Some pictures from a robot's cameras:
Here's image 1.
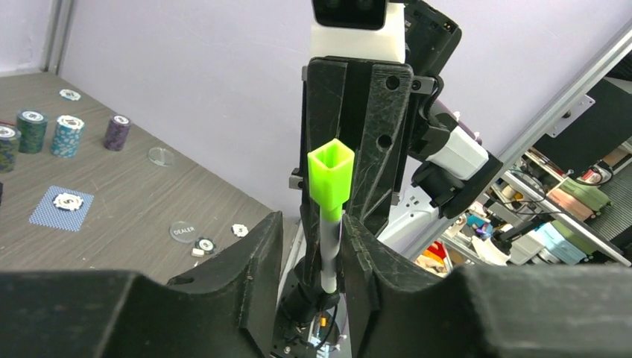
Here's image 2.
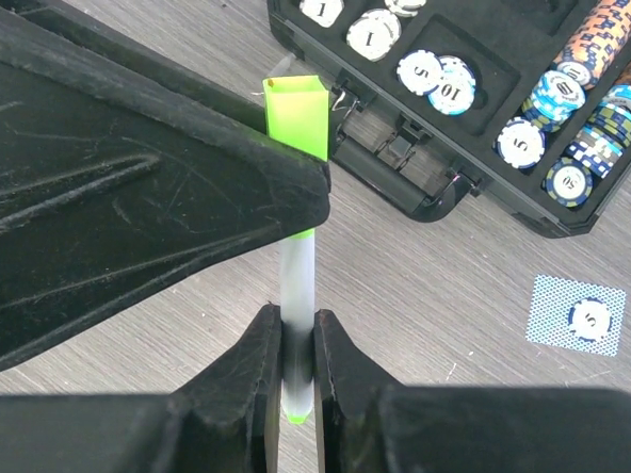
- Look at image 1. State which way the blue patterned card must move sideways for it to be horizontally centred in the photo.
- Right
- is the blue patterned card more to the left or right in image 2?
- Right
